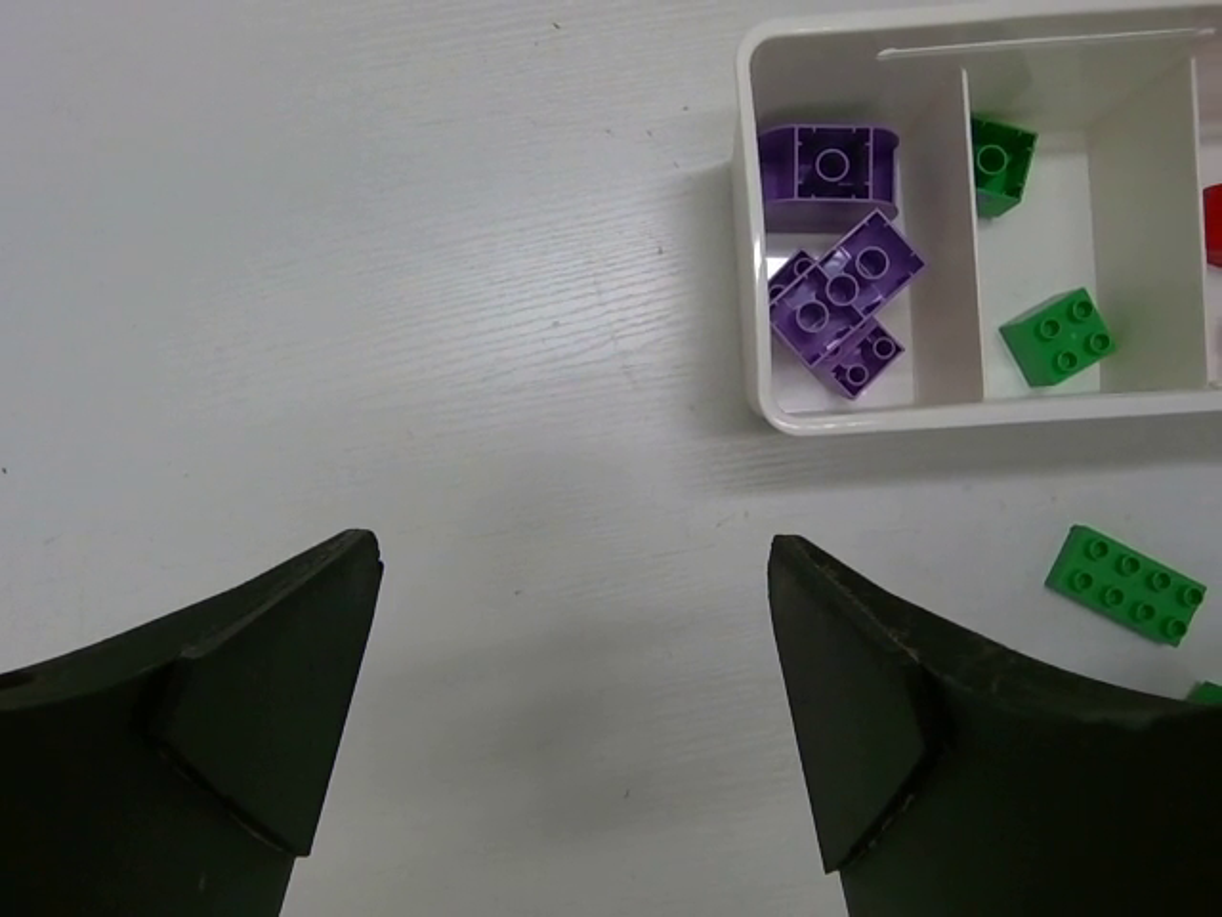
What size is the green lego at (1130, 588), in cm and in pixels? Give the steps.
True span ≈ 6.5 cm
Endpoints: (1060, 553), (1190, 618)
Span in pixels = √((1190 - 1060)² + (618 - 553)²) = 145 px
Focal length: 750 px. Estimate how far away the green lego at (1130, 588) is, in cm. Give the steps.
Distance from the camera = focal length × true span / span in pixels = 750 × 6.5 / 145 = 33.6 cm
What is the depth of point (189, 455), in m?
0.344
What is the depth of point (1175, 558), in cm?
34.8
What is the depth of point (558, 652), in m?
0.346
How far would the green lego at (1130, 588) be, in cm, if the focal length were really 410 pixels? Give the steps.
Distance from the camera = focal length × true span / span in pixels = 410 × 6.5 / 145 = 18.4 cm
